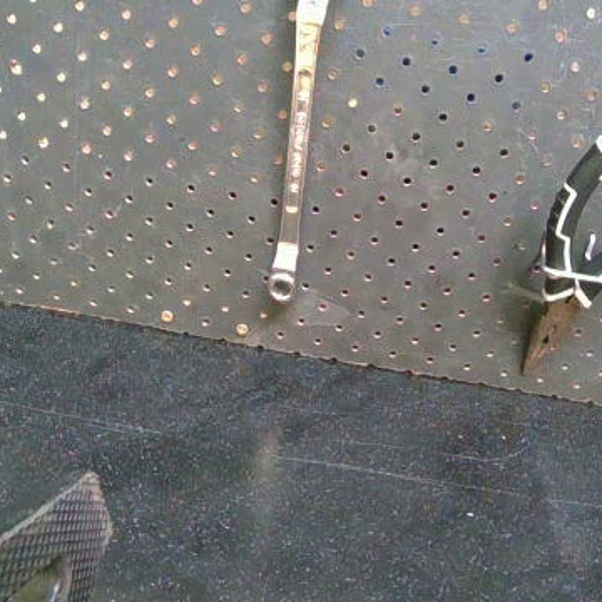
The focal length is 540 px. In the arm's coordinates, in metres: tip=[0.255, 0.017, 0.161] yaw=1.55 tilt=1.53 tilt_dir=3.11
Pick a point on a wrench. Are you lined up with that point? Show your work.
Wrench: pixel (298, 153)
Spot straight below the gripper: below the picture
Offset right in the picture ≈ -0.047 m
Offset up in the picture ≈ 0.244 m
Picture right, in the arm's axes = (cos(yaw), sin(yaw)) = (cos(1.55), sin(1.55)) = (0.021, 1.000)
Picture up, in the arm's axes = (-sin(yaw), cos(yaw)) = (-1.000, 0.021)
Move = offset right × picture right + offset up × picture up = -0.047 × (0.021, 1.000) + 0.244 × (-1.000, 0.021) = (-0.245, -0.042) m
Target = tip + move = (0.255, 0.017) + (-0.245, -0.042) = (0.010, -0.025) m
Distance to move = √((-0.245)² + (-0.042)²) = 0.249 m
Lined up (within 0.02 m)? 0.249 ≥ 0.02, so no
